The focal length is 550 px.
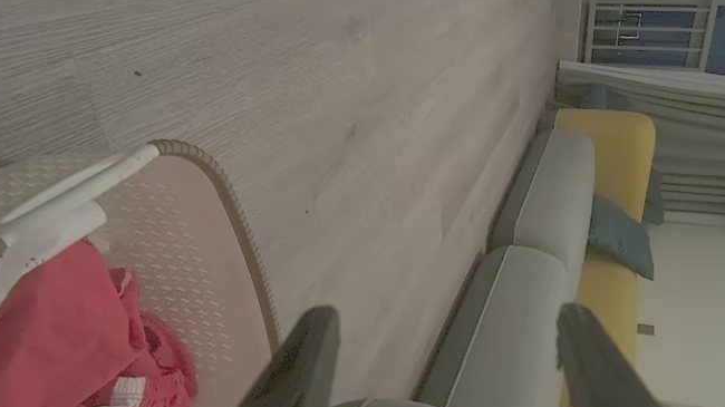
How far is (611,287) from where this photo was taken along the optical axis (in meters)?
2.694

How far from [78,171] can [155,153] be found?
1.99 inches

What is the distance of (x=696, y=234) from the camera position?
372.6 centimetres

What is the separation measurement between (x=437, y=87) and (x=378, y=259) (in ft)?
1.715

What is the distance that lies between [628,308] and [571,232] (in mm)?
801

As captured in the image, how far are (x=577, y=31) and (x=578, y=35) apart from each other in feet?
0.101

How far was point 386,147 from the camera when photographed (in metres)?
1.176

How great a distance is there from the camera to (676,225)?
151.05 inches

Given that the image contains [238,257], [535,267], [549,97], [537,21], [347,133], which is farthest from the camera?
[549,97]

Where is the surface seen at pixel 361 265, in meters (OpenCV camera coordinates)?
(-0.002, 0.127, 1.118)

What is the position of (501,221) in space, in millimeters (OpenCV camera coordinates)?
(573, 72, 2224)

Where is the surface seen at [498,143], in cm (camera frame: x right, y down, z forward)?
(55.3, -25.1, 222.3)

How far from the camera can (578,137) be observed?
9.469ft

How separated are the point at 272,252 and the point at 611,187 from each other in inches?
109.79

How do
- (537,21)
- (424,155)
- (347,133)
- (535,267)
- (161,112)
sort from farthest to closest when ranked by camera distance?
(537,21), (535,267), (424,155), (347,133), (161,112)

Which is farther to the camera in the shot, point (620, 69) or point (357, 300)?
point (620, 69)

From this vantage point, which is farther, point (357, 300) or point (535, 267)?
point (535, 267)

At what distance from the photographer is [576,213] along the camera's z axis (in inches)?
88.92

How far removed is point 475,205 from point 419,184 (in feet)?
2.110

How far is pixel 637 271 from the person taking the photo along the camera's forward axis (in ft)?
9.284

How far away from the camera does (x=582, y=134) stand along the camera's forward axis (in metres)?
2.960

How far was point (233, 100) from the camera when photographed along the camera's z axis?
729mm
